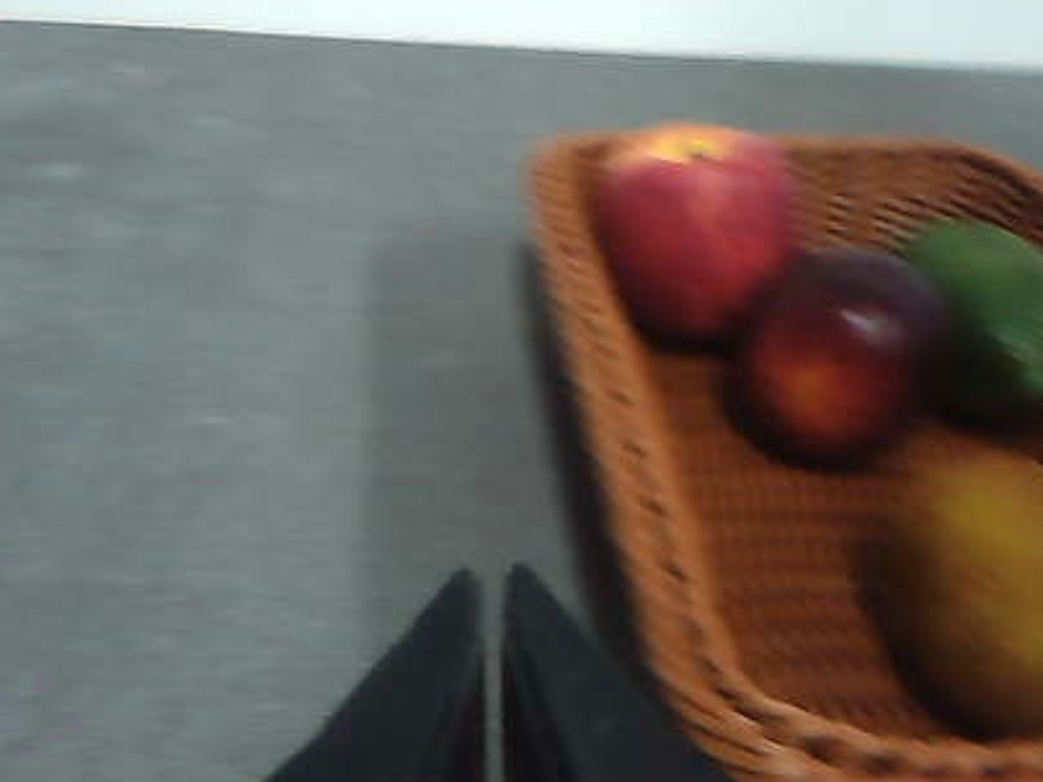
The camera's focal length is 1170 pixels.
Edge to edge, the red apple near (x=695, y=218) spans 6.4 centimetres.
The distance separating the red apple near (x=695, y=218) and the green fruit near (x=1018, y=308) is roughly 10.1 centimetres.
